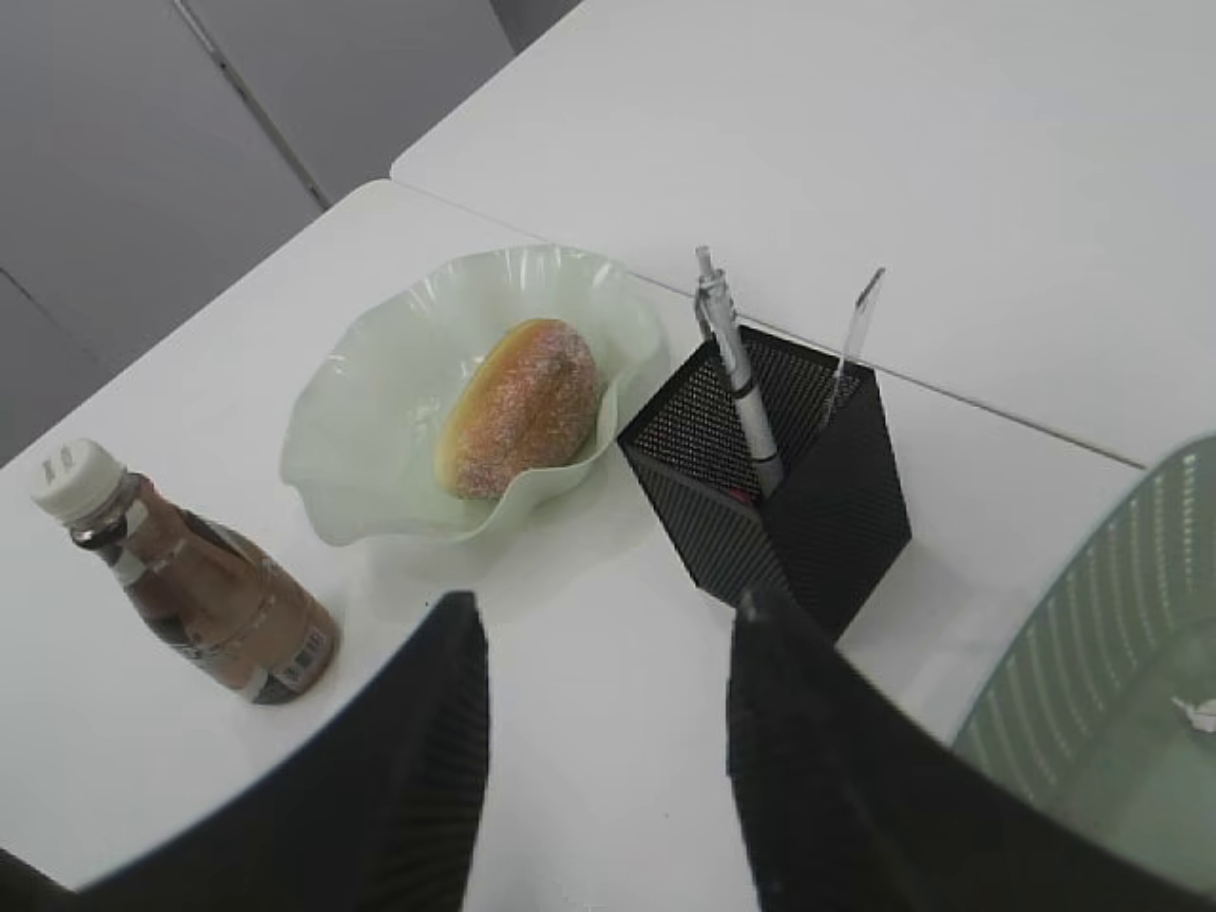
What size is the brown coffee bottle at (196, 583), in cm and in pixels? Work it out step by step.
Physical size: about 16.4 cm
Edge pixels: (38, 466), (319, 674)
Apparent size = sqrt((319 - 38)^2 + (674 - 466)^2) = 350 px
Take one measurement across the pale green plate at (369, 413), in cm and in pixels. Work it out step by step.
Physical size: about 20.9 cm
Edge pixels: (304, 502), (637, 296)
Apparent size = sqrt((637 - 304)^2 + (502 - 296)^2) = 392 px
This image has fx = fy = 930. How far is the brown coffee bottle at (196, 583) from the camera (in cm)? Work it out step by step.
Distance from the camera = focal length * physical size / apparent size = 930 * 16.4 / 350 = 43.6 cm
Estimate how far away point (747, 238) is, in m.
0.588
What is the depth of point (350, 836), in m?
0.068
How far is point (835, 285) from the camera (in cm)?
53.1
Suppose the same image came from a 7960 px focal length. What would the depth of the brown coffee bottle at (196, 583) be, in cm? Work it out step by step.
Distance from the camera = focal length * physical size / apparent size = 7960 * 16.4 / 350 = 373.0 cm
